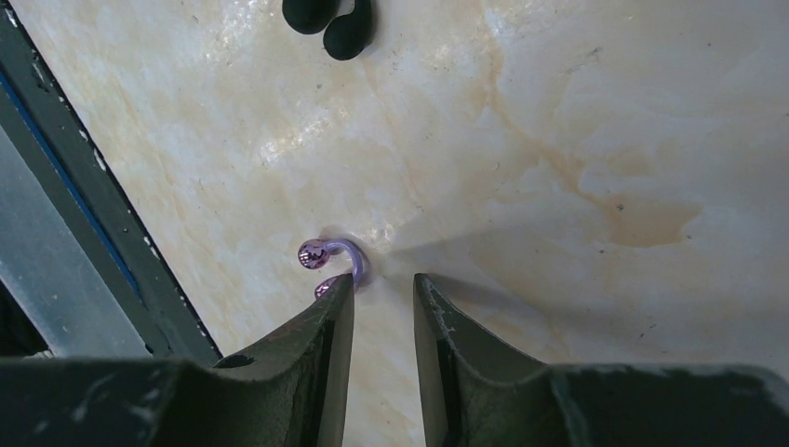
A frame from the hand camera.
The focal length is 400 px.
the depth at the lilac earbud at [316, 249]? Use a full sentence.
Answer: In camera coordinates, the lilac earbud at [316, 249] has a depth of 16.6 centimeters.
If the gripper were to line up with the lilac earbud at [316, 249], would it shift left or right? Use a full sentence.
Answer: Relative to the gripper, the lilac earbud at [316, 249] is on the left.
What's the distance between the gripper's fingertips and the glossy black egg-shaped pod at [349, 32]? Use a full sentence.
Answer: The glossy black egg-shaped pod at [349, 32] is located 8.4 centimeters from the end effector's fingertips.
